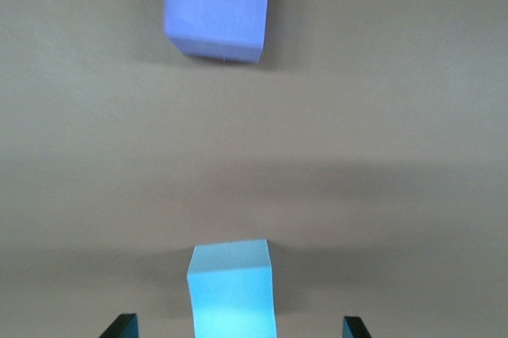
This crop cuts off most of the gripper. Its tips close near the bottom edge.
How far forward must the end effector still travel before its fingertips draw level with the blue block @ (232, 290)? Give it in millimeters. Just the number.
81

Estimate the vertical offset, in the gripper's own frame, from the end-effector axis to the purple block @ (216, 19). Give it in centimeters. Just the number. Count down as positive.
-16

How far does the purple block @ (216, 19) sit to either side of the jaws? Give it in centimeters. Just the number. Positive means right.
-2

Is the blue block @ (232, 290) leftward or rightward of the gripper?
left

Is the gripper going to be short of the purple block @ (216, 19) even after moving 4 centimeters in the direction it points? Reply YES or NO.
YES

